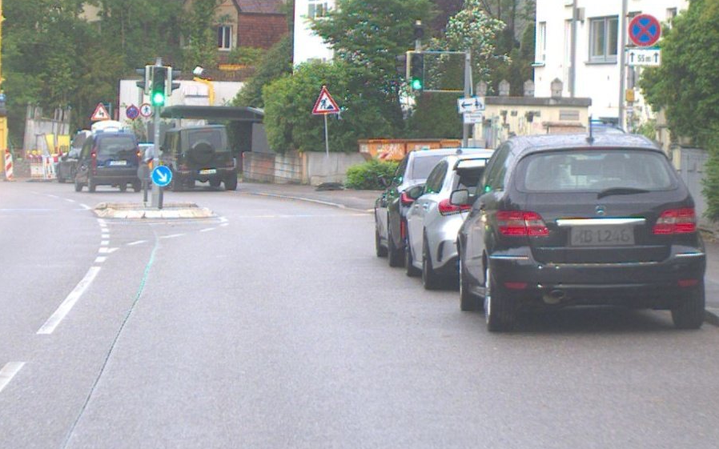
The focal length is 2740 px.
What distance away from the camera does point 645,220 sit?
21.9 metres

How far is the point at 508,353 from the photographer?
20399 millimetres

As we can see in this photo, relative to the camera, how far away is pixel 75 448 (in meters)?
14.2

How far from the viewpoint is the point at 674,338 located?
861 inches

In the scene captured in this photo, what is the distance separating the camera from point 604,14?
3105 inches

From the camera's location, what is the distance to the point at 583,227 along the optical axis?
71.7ft

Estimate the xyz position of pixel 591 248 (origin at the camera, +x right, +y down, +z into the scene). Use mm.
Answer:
(1825, 186, 21718)

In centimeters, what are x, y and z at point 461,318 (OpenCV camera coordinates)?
(91, 84, 2454)

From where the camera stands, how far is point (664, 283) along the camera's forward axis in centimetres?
2190

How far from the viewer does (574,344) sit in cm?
2097

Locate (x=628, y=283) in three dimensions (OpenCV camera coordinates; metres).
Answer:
(2.13, 0.46, 21.87)

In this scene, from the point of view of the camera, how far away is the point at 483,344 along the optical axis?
2097 centimetres
